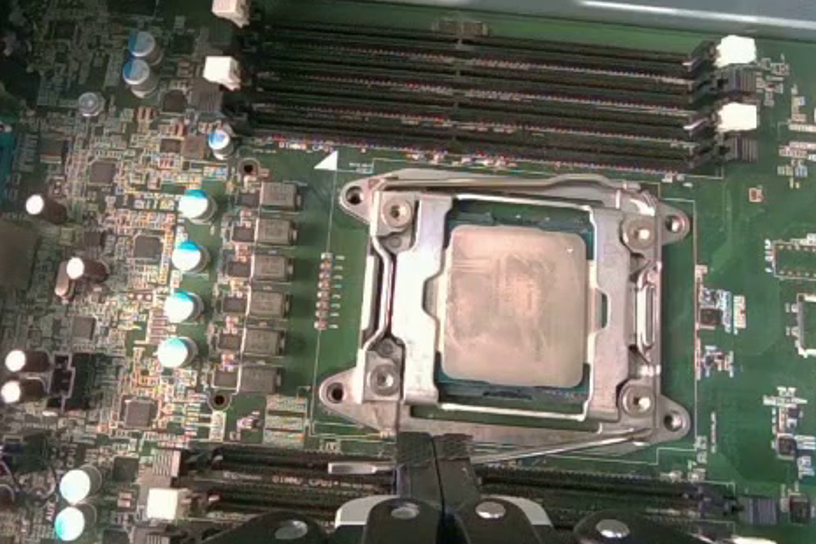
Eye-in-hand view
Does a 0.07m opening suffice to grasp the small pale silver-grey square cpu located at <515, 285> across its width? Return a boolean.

true

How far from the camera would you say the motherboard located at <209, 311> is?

0.196m

